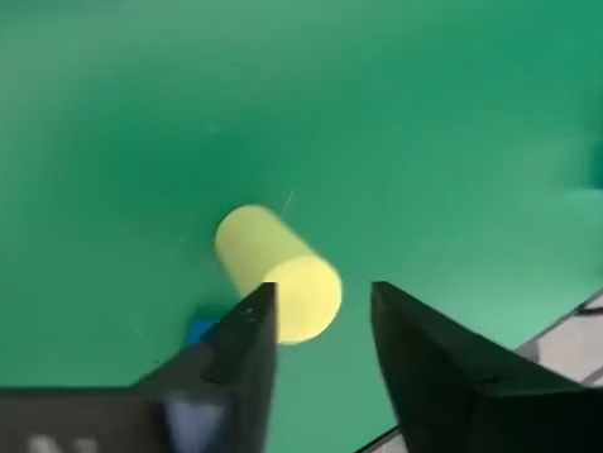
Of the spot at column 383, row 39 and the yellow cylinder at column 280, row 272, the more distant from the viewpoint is the spot at column 383, row 39.
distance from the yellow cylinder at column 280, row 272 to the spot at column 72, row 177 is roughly 0.08 metres
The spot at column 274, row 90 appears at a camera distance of 0.16 metres.
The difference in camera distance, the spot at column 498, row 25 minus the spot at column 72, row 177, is 0.05 metres.
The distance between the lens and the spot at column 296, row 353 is 0.21 metres.
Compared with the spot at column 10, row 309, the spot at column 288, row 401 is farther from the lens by 0.07 metres.
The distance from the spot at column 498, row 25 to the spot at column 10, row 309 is 0.24 metres.
